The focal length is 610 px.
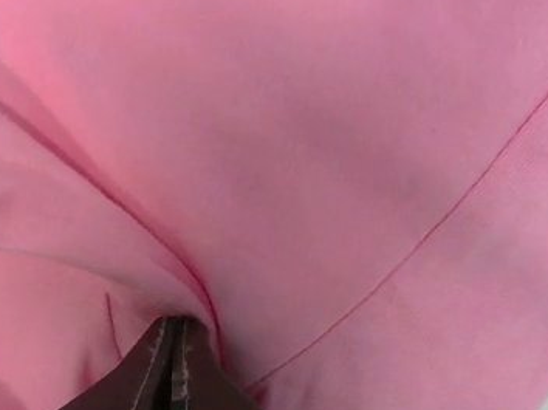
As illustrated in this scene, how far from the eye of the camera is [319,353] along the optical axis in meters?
0.152

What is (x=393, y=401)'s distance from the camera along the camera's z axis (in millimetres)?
149

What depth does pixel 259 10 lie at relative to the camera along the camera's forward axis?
14.9 cm

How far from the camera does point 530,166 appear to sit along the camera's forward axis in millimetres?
145

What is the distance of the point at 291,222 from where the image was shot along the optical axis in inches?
5.94

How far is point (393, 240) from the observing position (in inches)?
5.90

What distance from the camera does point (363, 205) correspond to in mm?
150

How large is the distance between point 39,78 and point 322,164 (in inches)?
3.01

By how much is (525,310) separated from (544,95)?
0.049 metres

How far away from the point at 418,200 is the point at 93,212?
0.080 metres

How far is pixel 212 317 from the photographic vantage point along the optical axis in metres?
0.154

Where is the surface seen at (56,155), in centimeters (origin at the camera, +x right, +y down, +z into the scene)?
(-5.7, -1.3, 15.5)

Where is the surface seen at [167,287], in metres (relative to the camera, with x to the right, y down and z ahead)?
(-0.027, 0.021, 0.150)

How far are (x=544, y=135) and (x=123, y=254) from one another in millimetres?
102

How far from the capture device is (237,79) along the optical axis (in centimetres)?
15.1

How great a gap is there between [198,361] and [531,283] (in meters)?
0.081

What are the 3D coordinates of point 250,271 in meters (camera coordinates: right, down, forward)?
(-0.006, 0.017, 0.152)

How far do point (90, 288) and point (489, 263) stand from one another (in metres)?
0.099
